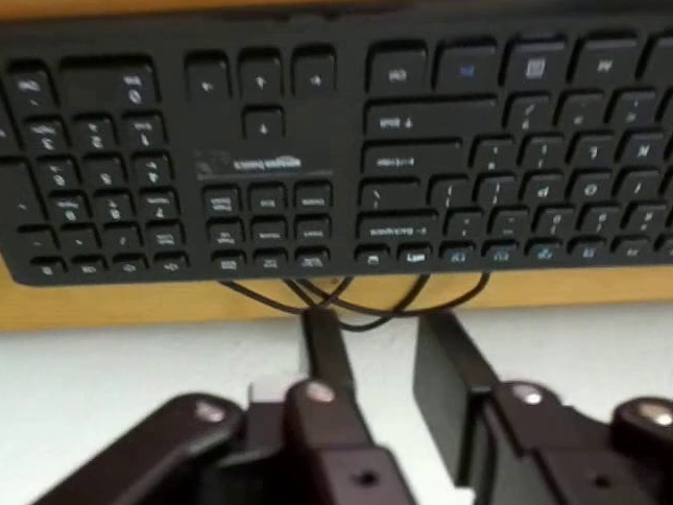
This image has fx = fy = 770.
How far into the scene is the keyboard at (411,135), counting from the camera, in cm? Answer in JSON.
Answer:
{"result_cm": 30.0}
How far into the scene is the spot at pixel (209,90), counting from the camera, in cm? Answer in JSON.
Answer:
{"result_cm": 27.5}
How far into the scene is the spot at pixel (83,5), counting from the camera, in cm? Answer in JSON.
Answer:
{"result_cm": 26.4}
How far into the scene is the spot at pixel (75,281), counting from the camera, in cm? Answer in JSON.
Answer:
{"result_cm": 34.8}
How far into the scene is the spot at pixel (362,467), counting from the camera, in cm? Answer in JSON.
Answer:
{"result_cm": 10.0}
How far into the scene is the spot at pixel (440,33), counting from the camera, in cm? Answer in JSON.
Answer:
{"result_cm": 27.4}
